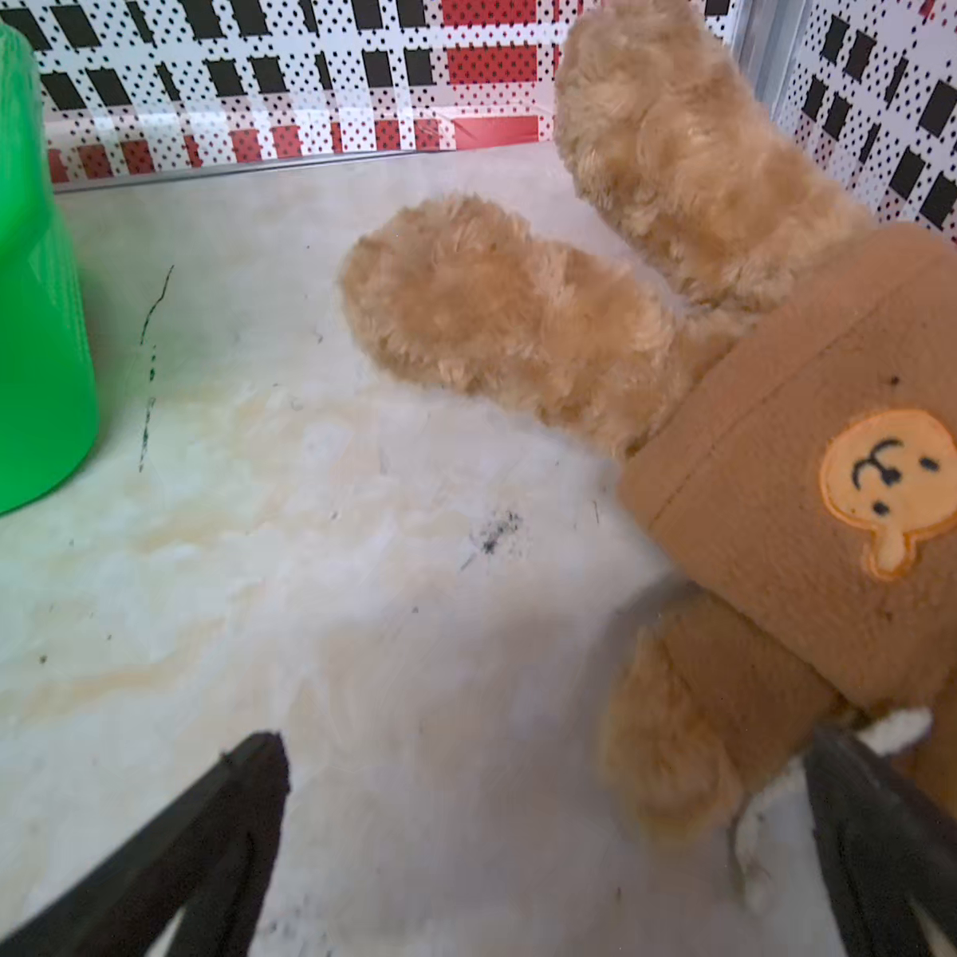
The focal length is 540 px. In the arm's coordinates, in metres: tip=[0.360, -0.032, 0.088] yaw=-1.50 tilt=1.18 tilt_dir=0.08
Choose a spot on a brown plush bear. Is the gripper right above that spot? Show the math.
Brown plush bear: pixel (885, 462)
Where the gripper would land: (537, 856)
Offset right in the image ≈ 0.089 m
Offset up in the image ≈ 0.070 m
Image right, in the arm's axes = (cos(yaw), sin(yaw)) = (cos(-1.50), sin(-1.50)) = (0.071, -0.997)
Image up, in the arm's axes = (-sin(yaw), cos(yaw)) = (0.997, 0.071)
Move = offset right × image right + offset up × image up = 0.089 × (0.071, -0.997) + 0.070 × (0.997, 0.071) = (0.076, -0.084) m
New position = tip + move = (0.360, -0.032) + (0.076, -0.084) = (0.436, -0.116) m
Length of the move = √(0.076² + (-0.084)²) = 0.113 m
Lined up (within 0.02 m)? 0.113 ≥ 0.02, so no
